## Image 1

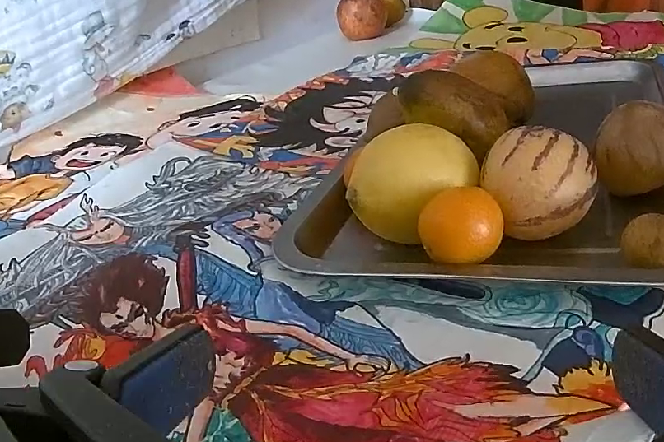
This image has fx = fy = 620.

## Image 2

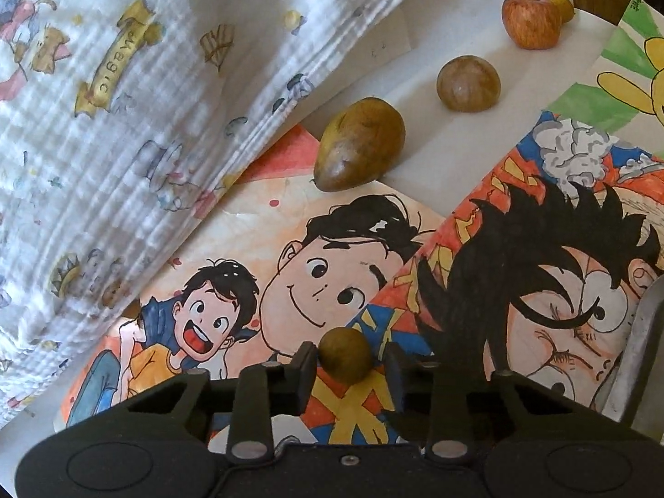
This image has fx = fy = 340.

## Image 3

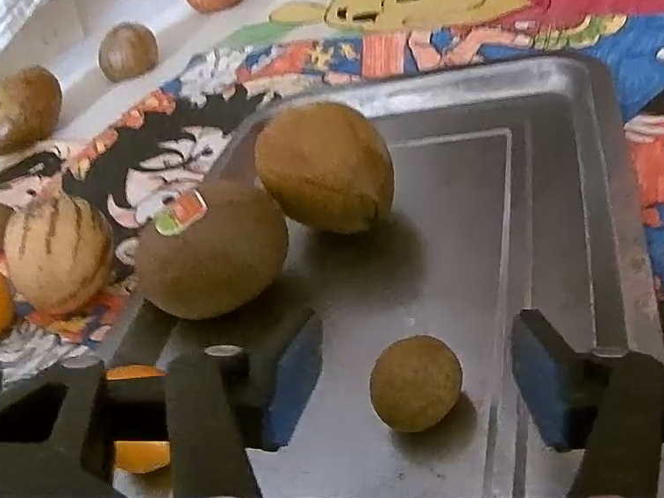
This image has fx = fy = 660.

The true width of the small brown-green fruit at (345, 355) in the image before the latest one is 29 mm.
